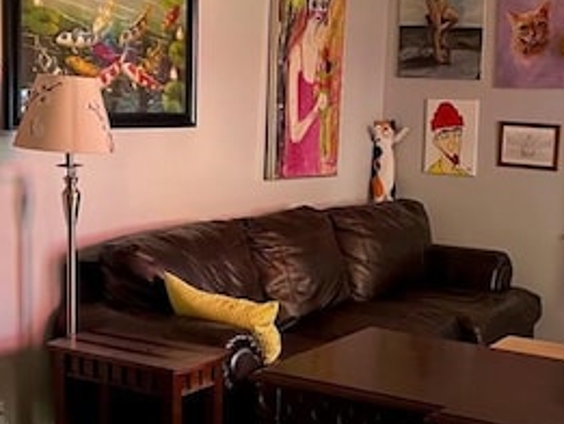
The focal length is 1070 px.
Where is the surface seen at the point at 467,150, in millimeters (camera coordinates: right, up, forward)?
(1009, 334, 5783)

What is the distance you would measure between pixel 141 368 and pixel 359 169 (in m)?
2.81

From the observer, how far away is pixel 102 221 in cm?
429

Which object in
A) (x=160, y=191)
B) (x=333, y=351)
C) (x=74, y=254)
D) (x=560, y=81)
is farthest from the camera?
(x=560, y=81)

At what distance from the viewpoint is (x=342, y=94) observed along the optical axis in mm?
5741

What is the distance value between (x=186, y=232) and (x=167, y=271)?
1.17 feet

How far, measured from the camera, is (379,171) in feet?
19.5

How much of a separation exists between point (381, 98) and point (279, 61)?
1.05 meters

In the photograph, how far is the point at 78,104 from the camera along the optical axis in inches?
139

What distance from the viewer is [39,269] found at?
13.3 feet

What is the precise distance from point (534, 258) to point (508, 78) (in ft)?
3.14

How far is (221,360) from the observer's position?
350cm

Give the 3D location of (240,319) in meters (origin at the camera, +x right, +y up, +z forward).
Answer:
(-0.14, -0.37, 3.72)

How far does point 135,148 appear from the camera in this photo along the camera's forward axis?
442 cm

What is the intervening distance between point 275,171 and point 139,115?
3.43 feet

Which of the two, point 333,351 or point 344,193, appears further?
point 344,193

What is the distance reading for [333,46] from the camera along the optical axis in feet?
18.4

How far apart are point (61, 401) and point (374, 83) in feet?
9.92

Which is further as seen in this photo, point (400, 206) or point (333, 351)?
point (400, 206)

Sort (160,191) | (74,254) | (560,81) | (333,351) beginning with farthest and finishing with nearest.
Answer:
1. (560,81)
2. (160,191)
3. (74,254)
4. (333,351)

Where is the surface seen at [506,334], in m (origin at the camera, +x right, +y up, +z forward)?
(1.08, -0.59, 5.11)

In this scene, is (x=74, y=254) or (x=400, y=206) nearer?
(x=74, y=254)

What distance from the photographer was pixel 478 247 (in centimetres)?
580
